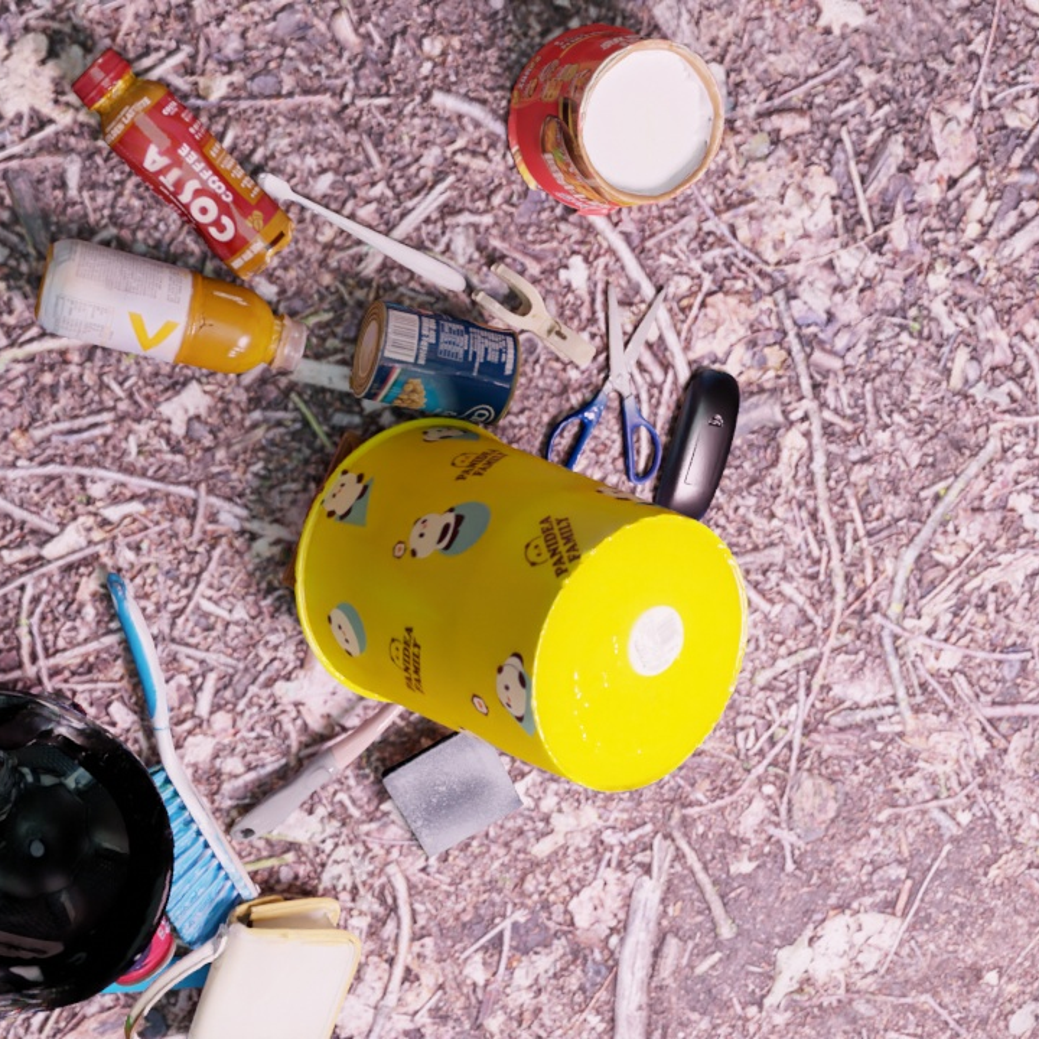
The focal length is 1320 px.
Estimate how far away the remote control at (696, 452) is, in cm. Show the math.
Edge pixels: (720, 370), (678, 513)
Actual span across the view ≈ 12.3 cm
Span in pixels = √((720 - 678)² + (513 - 370)²) = 149 px
Distance from the camera = focal length · actual span / span in pixels = 1320 · 12.3 / 149 = 109.0 cm
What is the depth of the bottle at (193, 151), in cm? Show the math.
Edge pixels: (88, 66), (273, 259)
Actual span across the view ≈ 18.5 cm
Span in pixels = √((273 - 88)² + (259 - 66)²) = 267 px
Distance from the camera = focal length · actual span / span in pixels = 1320 · 18.5 / 267 = 91.5 cm
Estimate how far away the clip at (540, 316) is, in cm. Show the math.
Edge pixels: (479, 290), (588, 365)
Actual span across the view ≈ 10.2 cm
Span in pixels = √((588 - 479)² + (365 - 290)²) = 132 px
Distance from the camera = focal length · actual span / span in pixels = 1320 · 10.2 / 132 = 102.0 cm
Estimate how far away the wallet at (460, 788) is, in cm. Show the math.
Edge pixels: (397, 810), (499, 753)
Actual span across the view ≈ 9.9 cm
Span in pixels = √((499 - 397)² + (810 - 753)²) = 117 px
Distance from the camera = focal length · actual span / span in pixels = 1320 · 9.9 / 117 = 111.7 cm
